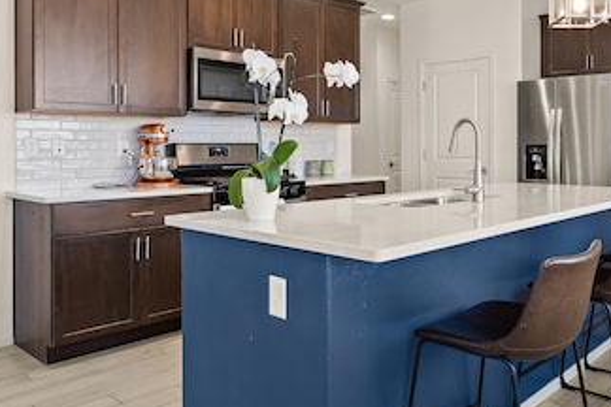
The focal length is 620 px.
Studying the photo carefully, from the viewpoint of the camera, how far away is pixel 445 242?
5.71ft

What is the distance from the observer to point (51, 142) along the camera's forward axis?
13.3ft

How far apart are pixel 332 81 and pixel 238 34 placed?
2.30 m

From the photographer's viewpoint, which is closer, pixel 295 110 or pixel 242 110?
pixel 295 110

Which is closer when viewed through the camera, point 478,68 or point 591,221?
point 591,221

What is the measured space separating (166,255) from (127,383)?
841mm

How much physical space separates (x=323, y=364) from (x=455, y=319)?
53cm

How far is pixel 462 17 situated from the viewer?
5.89 metres

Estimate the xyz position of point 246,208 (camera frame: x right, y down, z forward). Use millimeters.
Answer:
(-192, 11, 2176)

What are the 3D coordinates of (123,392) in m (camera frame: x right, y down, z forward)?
(-0.82, 0.87, 3.16)

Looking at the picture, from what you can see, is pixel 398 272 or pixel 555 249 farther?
pixel 555 249

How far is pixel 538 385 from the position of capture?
2.75 meters

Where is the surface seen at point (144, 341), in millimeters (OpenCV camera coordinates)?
(-911, 794, 3923)

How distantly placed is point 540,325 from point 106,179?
3261mm

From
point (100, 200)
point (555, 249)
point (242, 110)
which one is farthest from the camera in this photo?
point (242, 110)

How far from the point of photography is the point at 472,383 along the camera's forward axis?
239cm

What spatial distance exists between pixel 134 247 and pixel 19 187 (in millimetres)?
801

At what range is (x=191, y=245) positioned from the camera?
2.35 meters

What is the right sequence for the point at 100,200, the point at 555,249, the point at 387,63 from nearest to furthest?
the point at 555,249 < the point at 100,200 < the point at 387,63

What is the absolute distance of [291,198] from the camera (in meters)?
4.50

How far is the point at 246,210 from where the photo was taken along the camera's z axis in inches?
86.0

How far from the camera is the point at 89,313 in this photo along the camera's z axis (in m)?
3.65

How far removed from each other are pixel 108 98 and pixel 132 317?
1.30 metres
